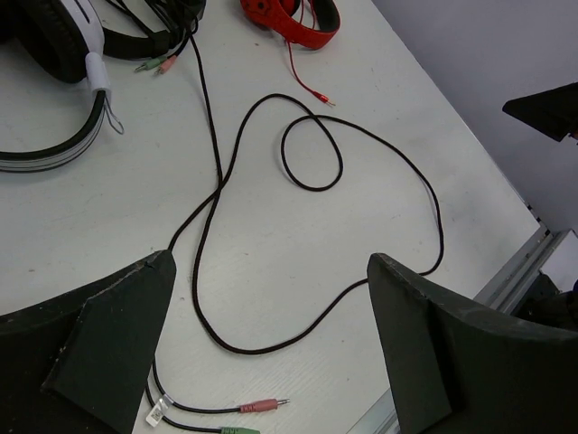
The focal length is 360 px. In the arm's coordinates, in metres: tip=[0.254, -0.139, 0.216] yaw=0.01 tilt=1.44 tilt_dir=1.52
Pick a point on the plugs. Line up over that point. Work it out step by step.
Plugs: pixel (258, 406)
Going straight down, the gripper lands at: (175, 347)
Offset right in the picture ~ 0.079 m
Offset up in the picture ~ -0.044 m
Picture right, in the arm's axes = (cos(yaw), sin(yaw)) = (cos(0.01), sin(0.01)) = (1.000, 0.010)
Picture up, in the arm's axes = (-sin(yaw), cos(yaw)) = (-0.010, 1.000)
Move = offset right * picture right + offset up * picture up = 0.079 * (1.000, 0.010) + (-0.044) * (-0.010, 1.000) = (0.079, -0.043) m
Goal = tip + move = (0.254, -0.139) + (0.079, -0.043) = (0.333, -0.182) m
Length of the move = sqrt(0.079**2 + (-0.043)**2) = 0.090 m
Lined up before moving (within 0.02 m)? 0.090 >= 0.02, so no
